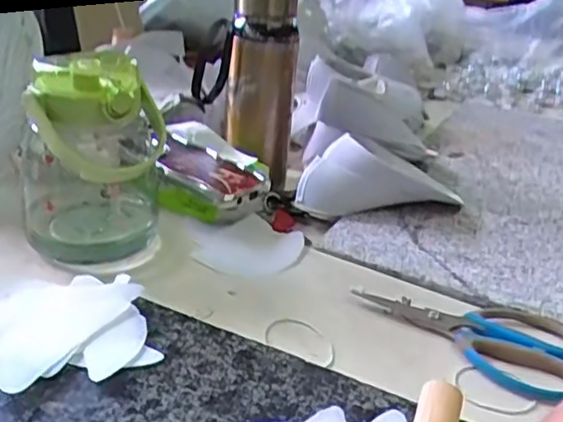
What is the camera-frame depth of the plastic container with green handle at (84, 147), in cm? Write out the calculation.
Opposite edges: (97, 50), (90, 271)
Physical span across the line of sight ≈ 19.6 cm
Span in pixels = √((97 - 90)² + (271 - 50)²) = 221 px
Focal length ≈ 660 px
Distance = focal length · physical span / span in pixels = 660 · 19.6 / 221 = 58.5 cm
